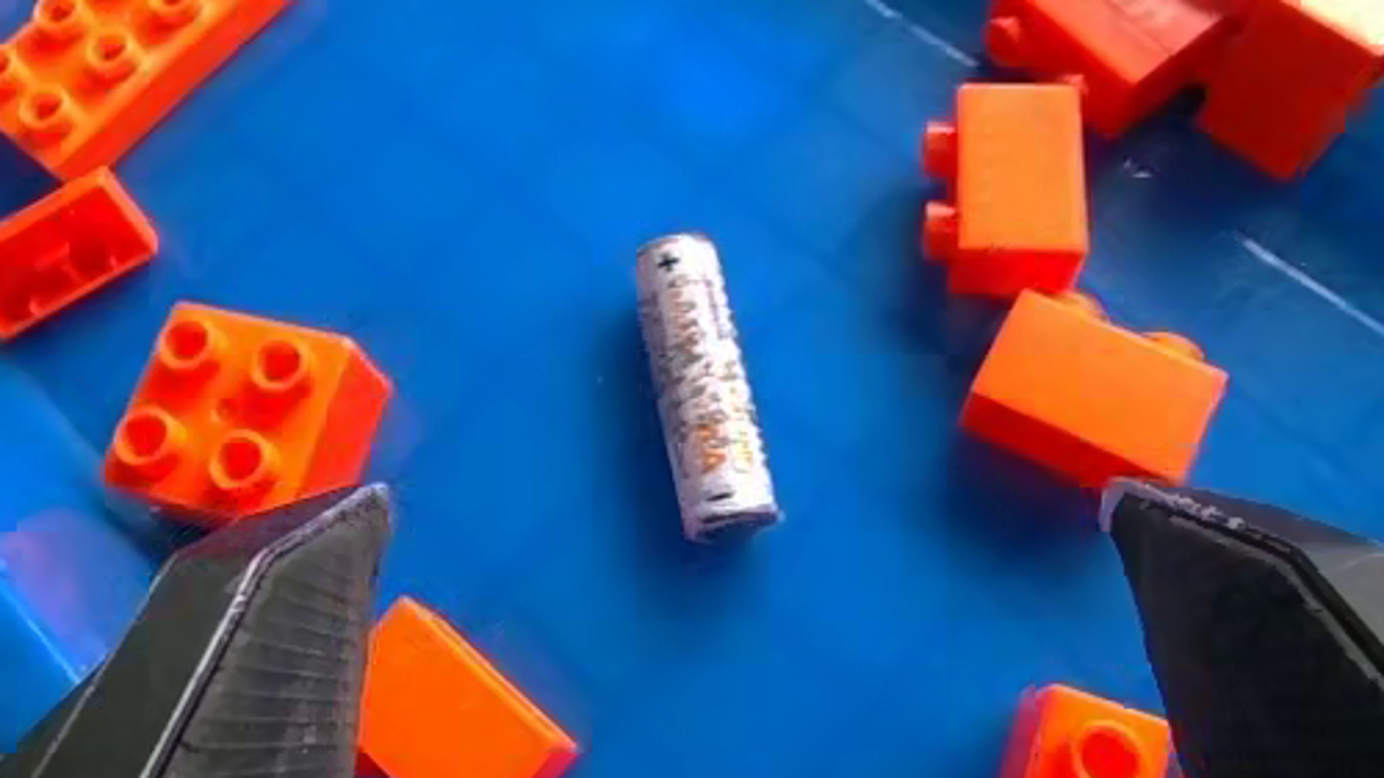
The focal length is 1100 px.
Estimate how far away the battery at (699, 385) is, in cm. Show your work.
Real span ≈ 1.3 cm
Opposite edges: (658, 396), (746, 374)
Span in the image = √((746 - 658)² + (396 - 374)²) = 91 px
Depth = focal length × real span / span in the image = 1100 × 1.3 / 91 = 15.7 cm
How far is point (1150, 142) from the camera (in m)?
0.173
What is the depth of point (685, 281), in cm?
15.6
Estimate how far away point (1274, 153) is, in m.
0.166
